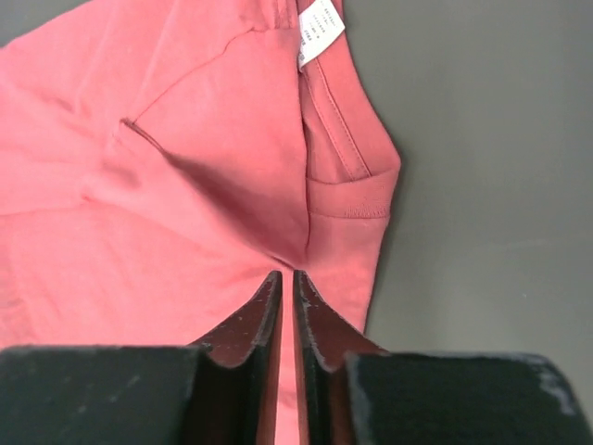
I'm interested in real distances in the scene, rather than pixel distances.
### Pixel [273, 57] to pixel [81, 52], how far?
191mm

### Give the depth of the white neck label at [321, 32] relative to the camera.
202mm

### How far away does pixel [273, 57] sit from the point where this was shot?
218mm

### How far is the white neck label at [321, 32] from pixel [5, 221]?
391mm

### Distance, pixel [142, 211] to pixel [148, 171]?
29mm

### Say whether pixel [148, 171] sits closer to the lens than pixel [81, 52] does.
yes

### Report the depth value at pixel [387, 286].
200mm

